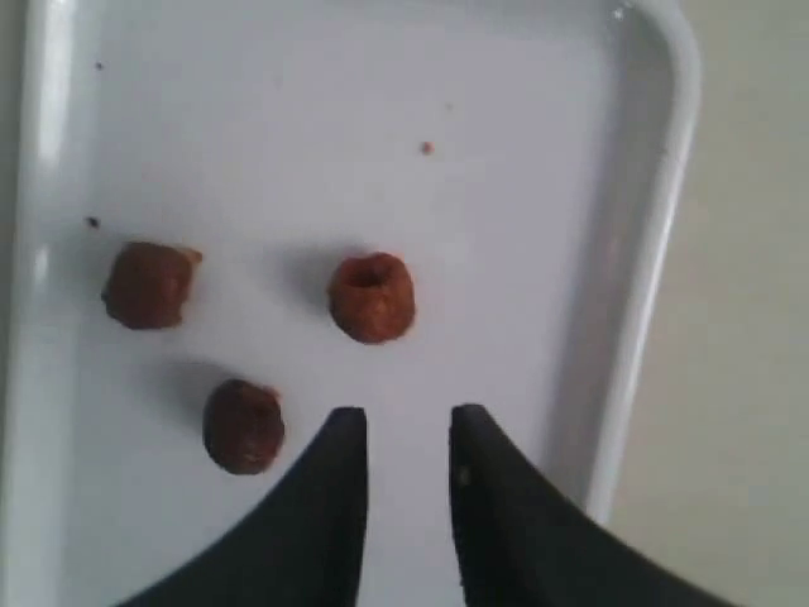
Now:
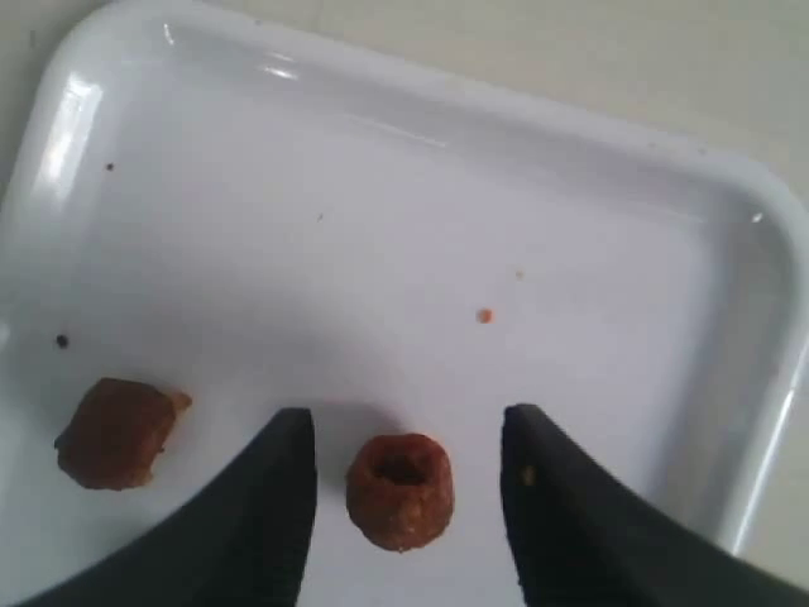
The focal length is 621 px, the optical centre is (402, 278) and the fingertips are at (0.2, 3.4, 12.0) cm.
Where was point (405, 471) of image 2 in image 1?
[372, 280]
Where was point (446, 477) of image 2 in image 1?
[405, 280]
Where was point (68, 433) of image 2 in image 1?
[109, 285]
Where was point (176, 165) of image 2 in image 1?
[151, 55]
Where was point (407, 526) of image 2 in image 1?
[376, 319]
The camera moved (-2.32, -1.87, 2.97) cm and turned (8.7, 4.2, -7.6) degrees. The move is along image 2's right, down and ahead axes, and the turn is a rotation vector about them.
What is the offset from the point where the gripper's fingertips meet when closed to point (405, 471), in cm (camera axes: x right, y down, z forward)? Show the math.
Match in image 1: (372, 280)
Lens distortion: small
Without the rotation = (372, 280) rotated by (-8.7, -4.2, 7.6) degrees = (319, 368)
Disparity in y = 368 - 471 = -103 px
Pixels from centre = 368 - 278 = 90 px
Depth = (focal length · move down - pixels from centre · move ahead) / disparity = (621 · (-1.87) - 90 · 2.97) / (-103) = (-1161.27 - 267.3) / (-103) = -1428.57 / (-103) = 13.9 cm
Right of the camera = (x - centre x) · depth / focal length = (405 - 402) · 13.9 / 621 = 0.1 cm
Down from the camera = (y - centre y) · depth / focal length = (471 - 278) · 13.9 / 621 = 4.3 cm
Offset = (right, down, depth) - fingertips = (0.1, 4.3, 13.9) - (0.2, 3.4, 12.0) = (-0.1, 0.9, 1.9) cm
Would the fingertips close on that exact spot? maybe
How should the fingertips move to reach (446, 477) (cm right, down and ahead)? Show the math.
Match in image 1: (405, 280)
Lens distortion: small
Without the rotation = (405, 280) rotated by (-8.7, -4.2, 7.6) degrees = (353, 372)
Disparity in y = 372 - 477 = -105 px
Pixels from centre = 372 - 278 = 94 px
Depth = (focal length · move down - pixels from centre · move ahead) / disparity = (621 · (-1.87) - 94 · 2.97) / (-105) = (-1161.27 - 279.18) / (-105) = -1440.45 / (-105) = 13.7 cm
Right of the camera = (x - centre x) · depth / focal length = (446 - 402) · 13.7 / 621 = 1.0 cm
Down from the camera = (y - centre y) · depth / focal length = (477 - 278) · 13.7 / 621 = 4.4 cm
Offset = (right, down, depth) - fingertips = (1.0, 4.4, 13.7) - (0.2, 3.4, 12.0) = (0.8, 1.0, 1.7) cm
Would the fingertips close on that exact spot? maybe
